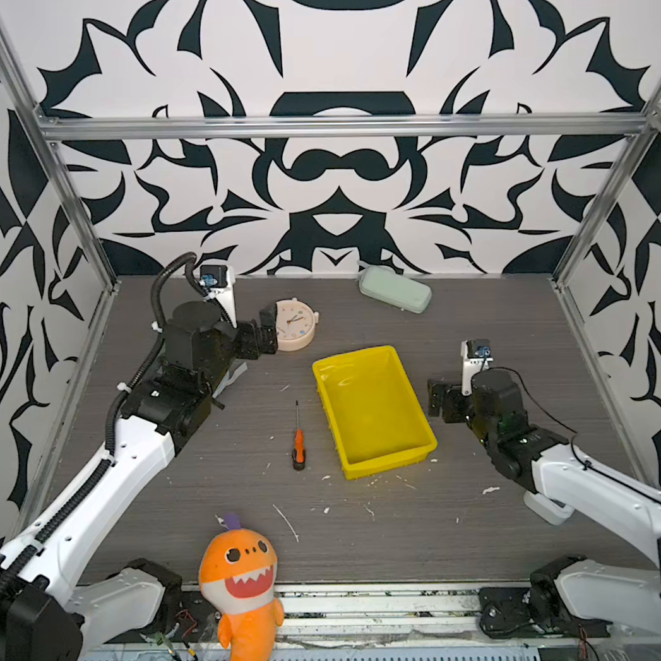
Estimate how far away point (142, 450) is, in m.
0.502
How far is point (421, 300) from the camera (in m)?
1.141
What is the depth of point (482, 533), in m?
0.836
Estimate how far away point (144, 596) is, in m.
0.616
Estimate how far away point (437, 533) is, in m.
0.837
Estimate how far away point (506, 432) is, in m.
0.676
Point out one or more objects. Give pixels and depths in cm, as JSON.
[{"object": "yellow plastic bin", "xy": [378, 422], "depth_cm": 98.7}, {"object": "orange shark plush toy", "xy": [236, 572], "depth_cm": 72.1}, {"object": "green glasses case", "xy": [381, 284], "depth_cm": 119.3}]
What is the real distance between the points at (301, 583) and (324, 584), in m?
0.038
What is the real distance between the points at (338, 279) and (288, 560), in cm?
70.2
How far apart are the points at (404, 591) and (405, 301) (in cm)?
61.6
